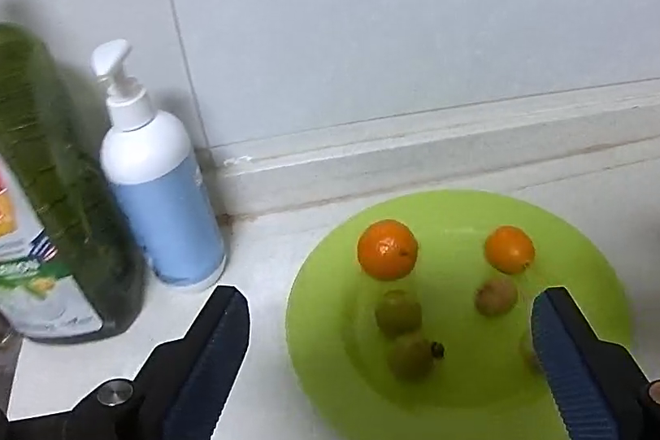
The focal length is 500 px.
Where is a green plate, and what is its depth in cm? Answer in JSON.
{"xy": [484, 411], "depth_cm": 26.0}
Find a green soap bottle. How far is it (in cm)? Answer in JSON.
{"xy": [0, 165], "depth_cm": 20.6}
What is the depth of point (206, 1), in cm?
31.2
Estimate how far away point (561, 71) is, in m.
0.423
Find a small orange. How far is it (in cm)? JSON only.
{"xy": [388, 250], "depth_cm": 32.5}
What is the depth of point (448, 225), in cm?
37.4
